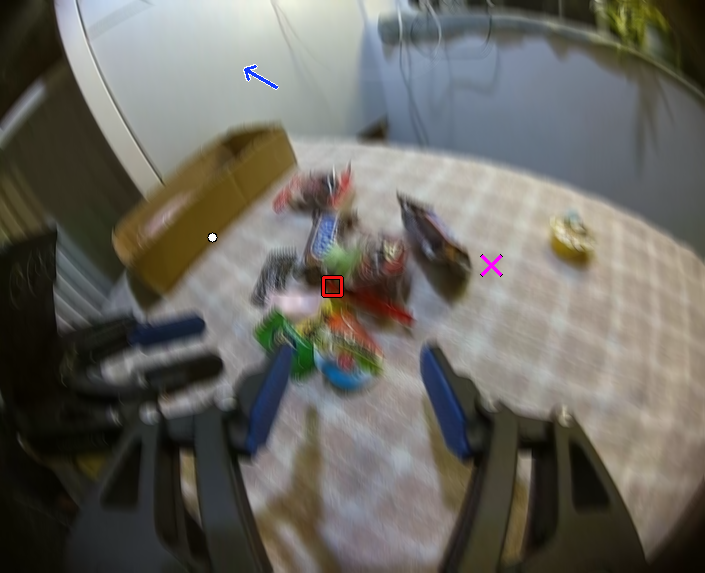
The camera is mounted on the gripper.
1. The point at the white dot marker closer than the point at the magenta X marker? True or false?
false
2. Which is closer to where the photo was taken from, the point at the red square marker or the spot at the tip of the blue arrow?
the point at the red square marker
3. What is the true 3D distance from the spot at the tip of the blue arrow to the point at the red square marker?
about 47.8 centimeters
